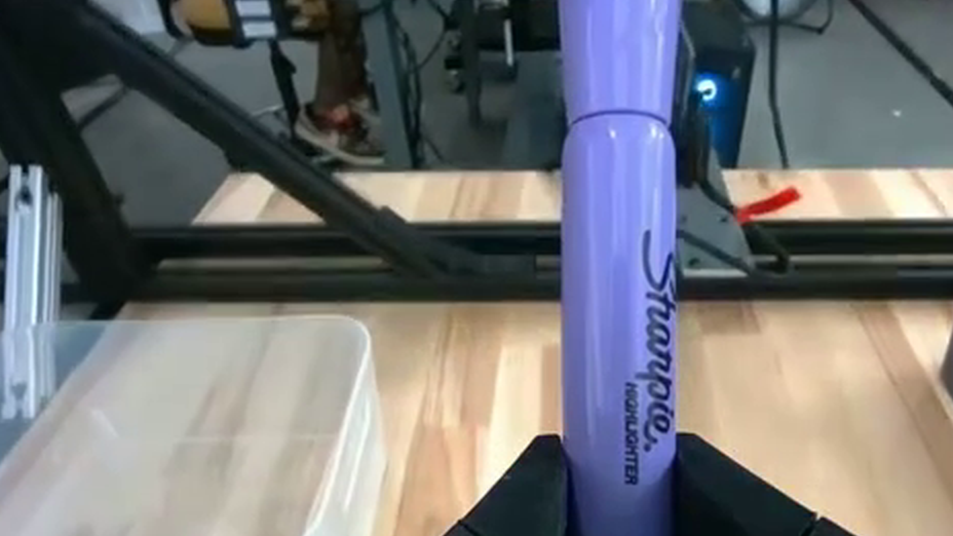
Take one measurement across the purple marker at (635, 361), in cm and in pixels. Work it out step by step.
Physical span ≈ 1.6 cm
Opposite edges: (563, 361), (674, 361)
Span in pixels = 674 - 563 = 111 px
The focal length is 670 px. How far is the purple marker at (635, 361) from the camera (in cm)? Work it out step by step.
Distance = focal length × physical span / span in pixels = 670 × 1.6 / 111 = 9.7 cm
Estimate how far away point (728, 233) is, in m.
0.45
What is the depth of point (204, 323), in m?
0.45
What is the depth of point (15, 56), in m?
0.36
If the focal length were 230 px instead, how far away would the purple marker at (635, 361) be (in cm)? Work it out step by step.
Distance = focal length × physical span / span in pixels = 230 × 1.6 / 111 = 3.3 cm
